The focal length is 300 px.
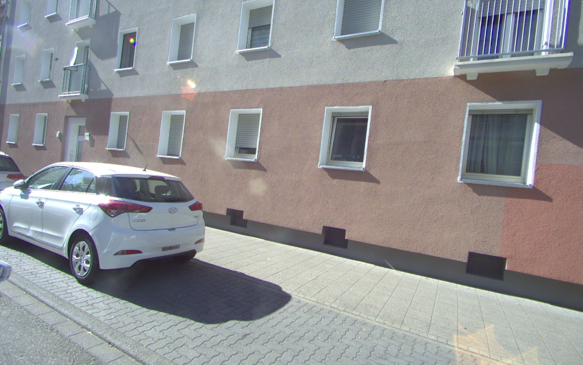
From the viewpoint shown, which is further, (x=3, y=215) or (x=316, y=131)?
(x=316, y=131)

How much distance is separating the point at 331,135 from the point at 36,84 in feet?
48.3

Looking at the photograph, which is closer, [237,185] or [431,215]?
[431,215]

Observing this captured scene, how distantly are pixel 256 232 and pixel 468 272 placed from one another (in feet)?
15.8

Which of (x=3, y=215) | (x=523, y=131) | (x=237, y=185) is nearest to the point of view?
(x=3, y=215)

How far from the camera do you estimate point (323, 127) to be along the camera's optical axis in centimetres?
684

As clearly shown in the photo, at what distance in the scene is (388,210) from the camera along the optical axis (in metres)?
6.07

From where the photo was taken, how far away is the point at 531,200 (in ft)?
16.5

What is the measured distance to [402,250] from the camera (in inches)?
233

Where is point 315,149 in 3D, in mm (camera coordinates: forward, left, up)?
(6916, -527, 906)

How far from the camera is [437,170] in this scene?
224 inches

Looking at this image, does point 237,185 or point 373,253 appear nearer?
point 373,253

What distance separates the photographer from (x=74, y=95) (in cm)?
1158

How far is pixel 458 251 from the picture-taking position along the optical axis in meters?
5.44

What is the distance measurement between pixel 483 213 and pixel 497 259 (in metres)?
0.90

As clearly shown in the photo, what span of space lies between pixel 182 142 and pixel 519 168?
8.34 metres

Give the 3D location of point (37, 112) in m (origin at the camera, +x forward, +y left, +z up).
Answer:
(13.72, 11.71, 3.43)

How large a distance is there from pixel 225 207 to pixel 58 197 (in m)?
4.21

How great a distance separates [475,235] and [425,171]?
1396mm

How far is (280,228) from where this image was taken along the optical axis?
7.48 metres

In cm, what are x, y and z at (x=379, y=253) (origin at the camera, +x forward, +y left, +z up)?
(629, -182, -127)

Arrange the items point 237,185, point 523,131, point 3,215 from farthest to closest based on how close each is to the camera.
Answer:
point 237,185 > point 523,131 > point 3,215

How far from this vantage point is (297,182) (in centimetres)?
713
